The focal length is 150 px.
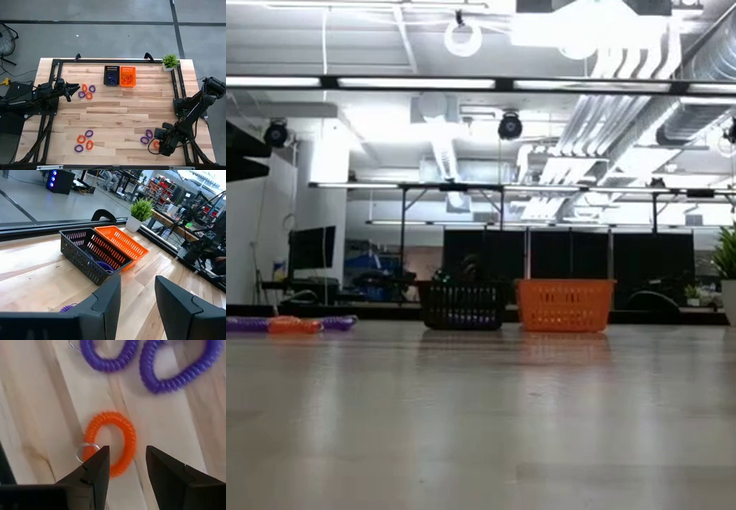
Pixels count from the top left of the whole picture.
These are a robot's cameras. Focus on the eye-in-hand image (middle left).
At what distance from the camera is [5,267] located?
281 mm

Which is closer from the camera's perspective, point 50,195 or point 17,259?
point 17,259

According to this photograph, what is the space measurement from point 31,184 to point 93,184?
1.674 m

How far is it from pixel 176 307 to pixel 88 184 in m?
4.512

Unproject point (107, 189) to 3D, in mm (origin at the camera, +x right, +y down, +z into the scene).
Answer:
(-157, -1999, 4717)

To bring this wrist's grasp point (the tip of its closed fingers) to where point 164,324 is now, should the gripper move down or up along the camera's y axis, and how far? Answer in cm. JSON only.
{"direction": "down", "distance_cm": 2.1}

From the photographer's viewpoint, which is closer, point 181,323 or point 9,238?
point 181,323

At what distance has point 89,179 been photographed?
4.339m

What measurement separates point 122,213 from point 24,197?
2.286 m

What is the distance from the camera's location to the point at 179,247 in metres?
0.819

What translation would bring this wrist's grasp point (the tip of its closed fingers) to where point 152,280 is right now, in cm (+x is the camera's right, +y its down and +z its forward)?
(10.2, 5.8, 34.9)

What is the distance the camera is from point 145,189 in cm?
375.7

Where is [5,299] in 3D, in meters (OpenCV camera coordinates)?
(-0.156, 0.065, 0.235)

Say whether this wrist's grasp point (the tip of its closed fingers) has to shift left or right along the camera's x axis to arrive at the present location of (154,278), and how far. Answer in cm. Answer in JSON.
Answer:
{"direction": "right", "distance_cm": 11.2}

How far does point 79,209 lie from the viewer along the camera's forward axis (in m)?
3.051

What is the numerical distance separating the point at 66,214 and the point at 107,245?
236.9 cm

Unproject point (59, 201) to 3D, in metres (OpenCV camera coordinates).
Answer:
(-0.965, -0.973, 2.902)

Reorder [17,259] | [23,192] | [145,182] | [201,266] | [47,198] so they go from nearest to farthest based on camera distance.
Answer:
[17,259] < [201,266] < [23,192] < [47,198] < [145,182]

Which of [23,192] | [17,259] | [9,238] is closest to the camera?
[17,259]

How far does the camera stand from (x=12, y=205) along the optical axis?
2.127 meters

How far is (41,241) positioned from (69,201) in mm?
3042

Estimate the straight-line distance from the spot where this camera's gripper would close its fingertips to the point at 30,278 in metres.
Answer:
0.243

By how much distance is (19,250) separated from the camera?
329 mm

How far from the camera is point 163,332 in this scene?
0.998 ft

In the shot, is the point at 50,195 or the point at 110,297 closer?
the point at 110,297

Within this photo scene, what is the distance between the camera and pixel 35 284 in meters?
0.278

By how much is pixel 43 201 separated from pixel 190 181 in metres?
3.101
